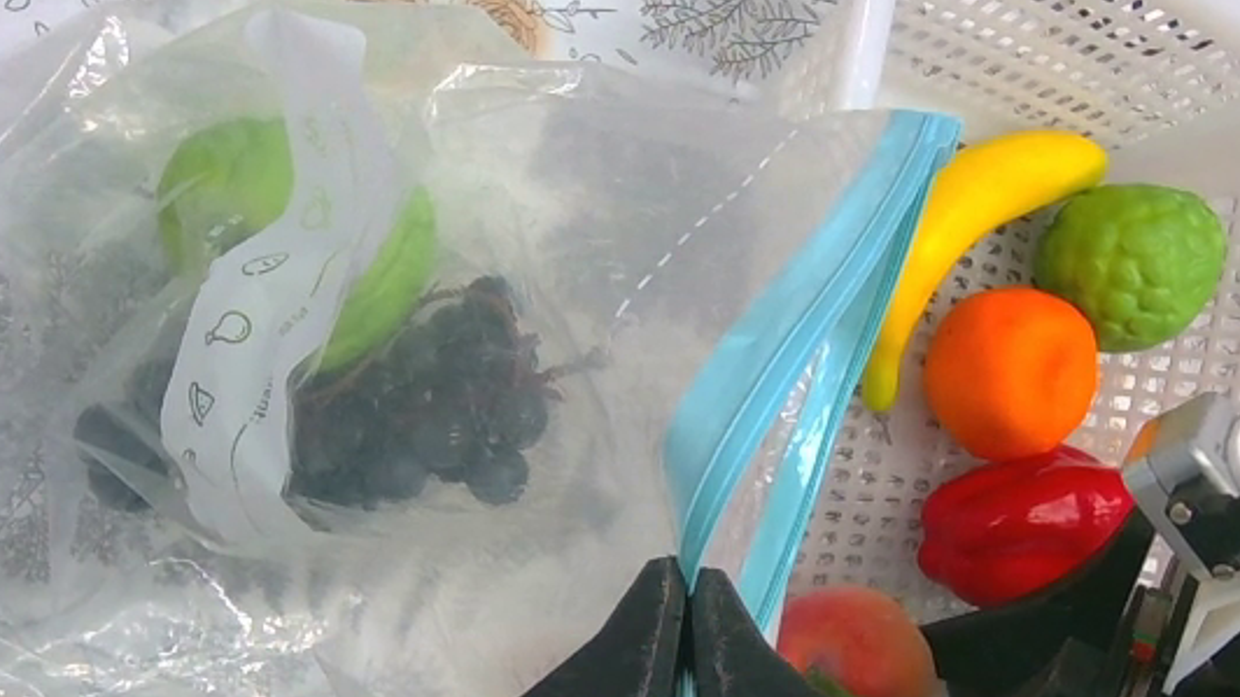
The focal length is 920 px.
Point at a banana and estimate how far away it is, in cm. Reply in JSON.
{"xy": [982, 201], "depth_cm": 36.9}
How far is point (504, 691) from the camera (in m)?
0.354
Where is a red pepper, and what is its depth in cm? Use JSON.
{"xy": [1017, 527], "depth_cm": 38.2}
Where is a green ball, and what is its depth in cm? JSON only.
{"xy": [1131, 262], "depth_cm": 37.3}
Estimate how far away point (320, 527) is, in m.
0.303
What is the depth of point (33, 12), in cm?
25.3
